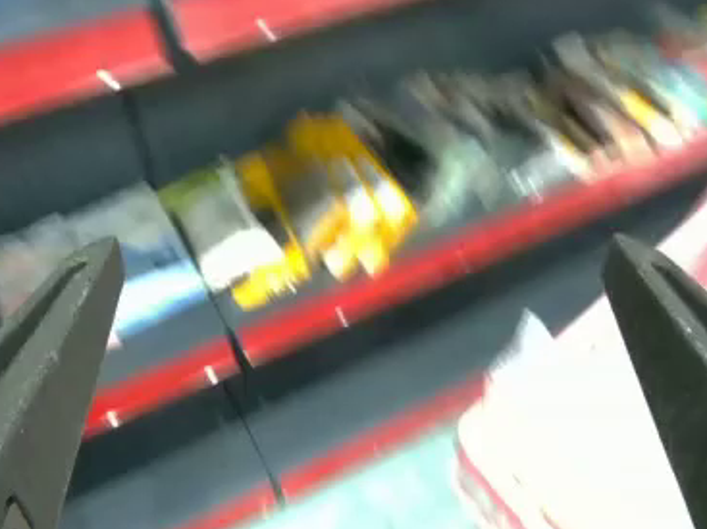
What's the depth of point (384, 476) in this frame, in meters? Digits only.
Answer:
1.104
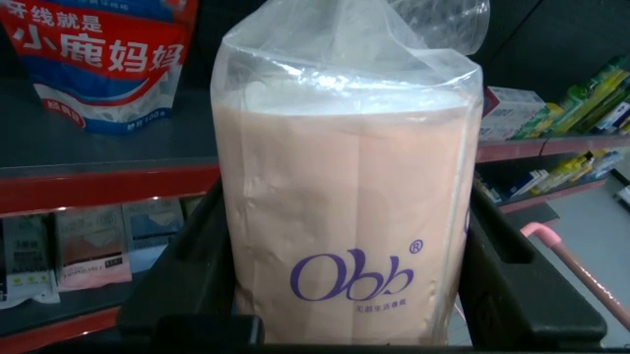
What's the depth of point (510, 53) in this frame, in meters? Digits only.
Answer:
0.999
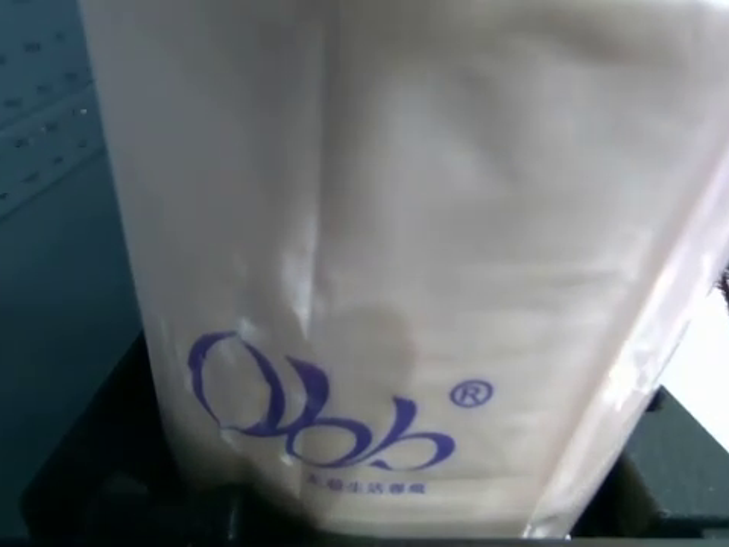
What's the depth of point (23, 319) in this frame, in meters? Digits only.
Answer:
0.245
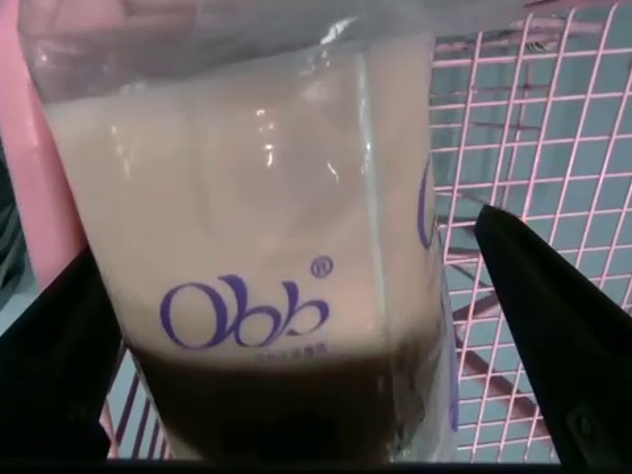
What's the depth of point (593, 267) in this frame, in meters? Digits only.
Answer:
0.573
